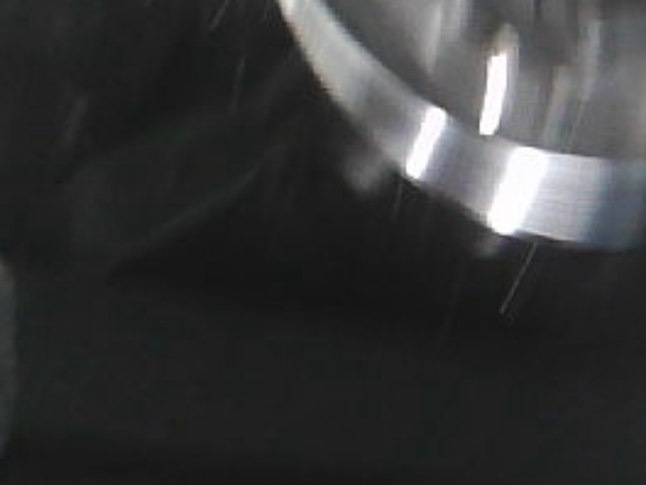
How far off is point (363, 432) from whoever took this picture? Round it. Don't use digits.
Twenty-eight centimetres.
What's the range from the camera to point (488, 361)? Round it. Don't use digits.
Thirty centimetres.
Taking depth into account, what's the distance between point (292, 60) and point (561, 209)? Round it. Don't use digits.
Eight centimetres.
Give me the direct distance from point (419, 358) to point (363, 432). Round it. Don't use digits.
Two centimetres.
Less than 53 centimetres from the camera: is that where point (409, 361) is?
Yes.
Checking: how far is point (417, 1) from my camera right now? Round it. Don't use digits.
Thirty centimetres.
